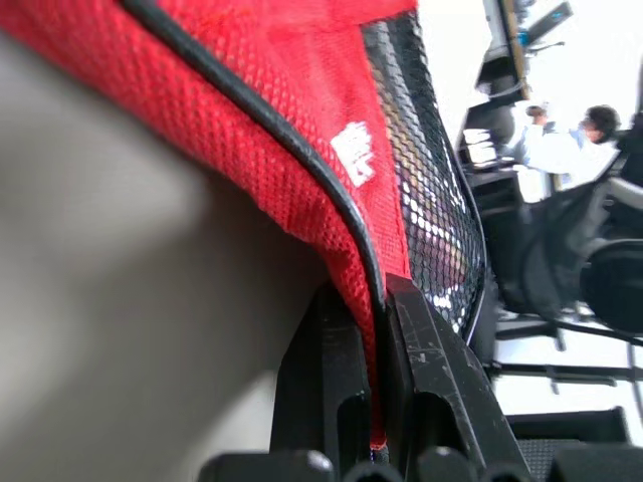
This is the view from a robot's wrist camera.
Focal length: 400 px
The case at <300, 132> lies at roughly 6.3 cm from the camera.
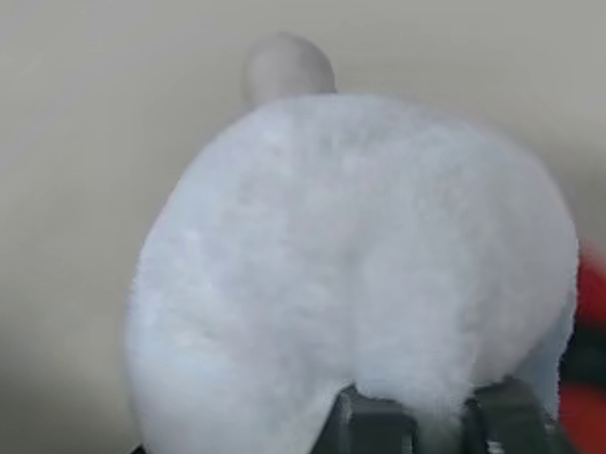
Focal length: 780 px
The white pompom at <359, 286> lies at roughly 8.9 cm from the camera.
